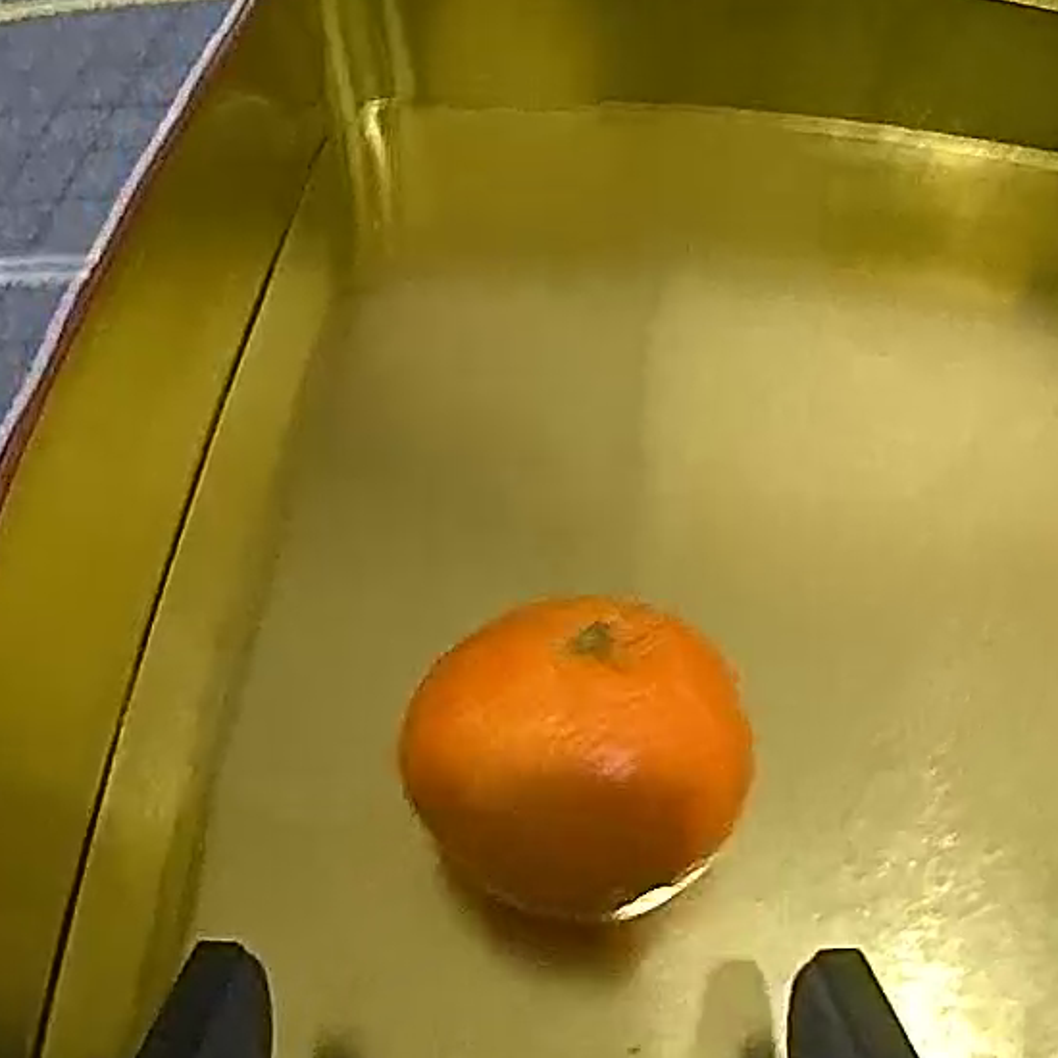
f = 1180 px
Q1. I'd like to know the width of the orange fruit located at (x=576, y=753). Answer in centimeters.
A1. approx. 3.8 centimeters

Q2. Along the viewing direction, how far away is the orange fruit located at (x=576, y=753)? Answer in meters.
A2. approx. 0.123 meters

